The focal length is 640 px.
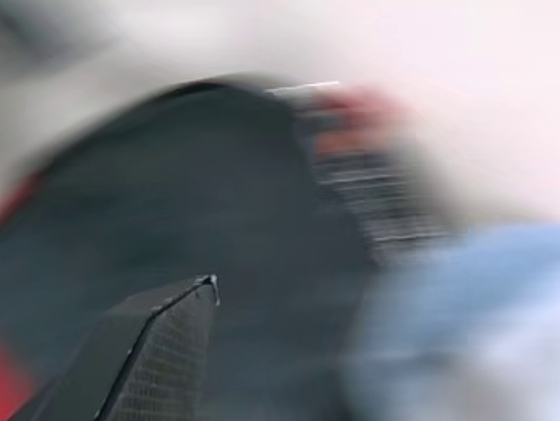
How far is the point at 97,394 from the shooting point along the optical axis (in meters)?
0.068

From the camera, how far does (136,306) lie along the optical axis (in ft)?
0.284

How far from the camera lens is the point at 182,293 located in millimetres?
94

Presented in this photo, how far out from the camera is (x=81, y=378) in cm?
7.1

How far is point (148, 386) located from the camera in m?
0.077

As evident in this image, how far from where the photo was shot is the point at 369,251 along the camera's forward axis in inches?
9.33
